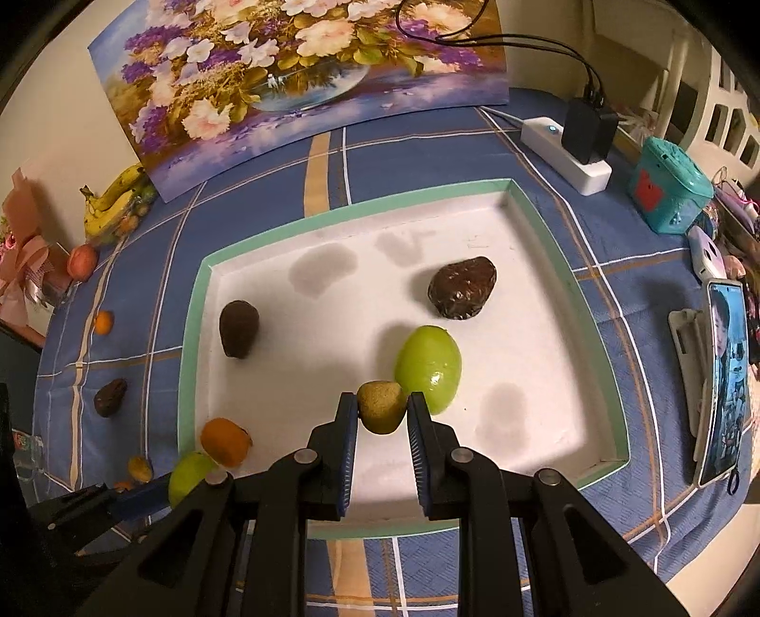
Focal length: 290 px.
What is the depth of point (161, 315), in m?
0.262
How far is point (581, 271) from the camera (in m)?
0.191
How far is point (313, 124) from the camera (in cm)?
33.1
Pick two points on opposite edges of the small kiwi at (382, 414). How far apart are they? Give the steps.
True size ≈ 2.4 cm
Endpoints: (382, 380), (382, 434)
Size in pixels = 434 - 380 = 54 px
